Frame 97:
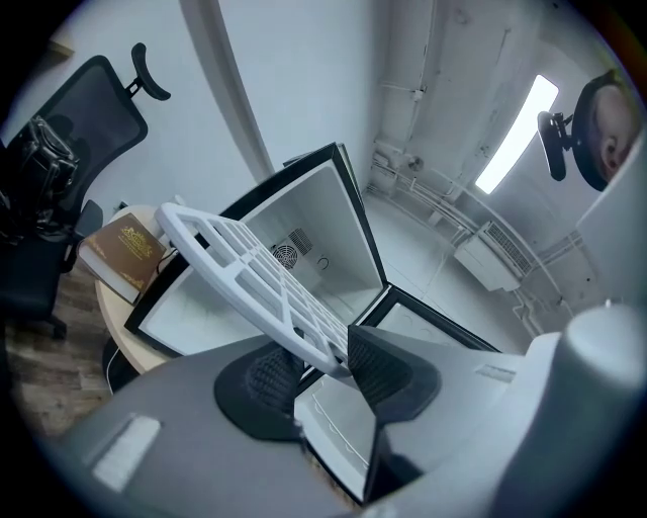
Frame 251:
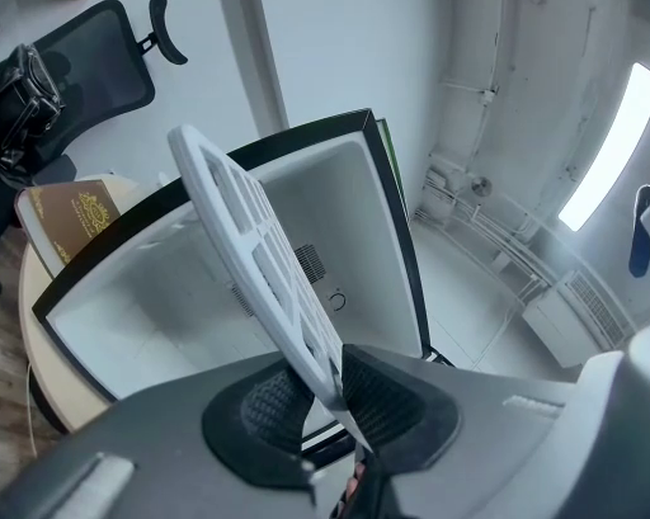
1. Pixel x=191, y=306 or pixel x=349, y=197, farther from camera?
pixel x=191, y=306
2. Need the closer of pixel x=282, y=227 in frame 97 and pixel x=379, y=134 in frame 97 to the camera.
pixel x=282, y=227 in frame 97
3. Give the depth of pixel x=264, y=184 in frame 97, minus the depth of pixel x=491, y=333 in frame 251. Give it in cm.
-130.6
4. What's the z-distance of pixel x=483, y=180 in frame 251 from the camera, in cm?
129.8
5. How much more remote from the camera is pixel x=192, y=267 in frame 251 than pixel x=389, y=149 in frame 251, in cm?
9.7
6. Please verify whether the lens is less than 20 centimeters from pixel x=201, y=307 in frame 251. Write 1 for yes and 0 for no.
0
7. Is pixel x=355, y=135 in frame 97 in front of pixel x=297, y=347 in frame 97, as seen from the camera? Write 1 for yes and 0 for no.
0
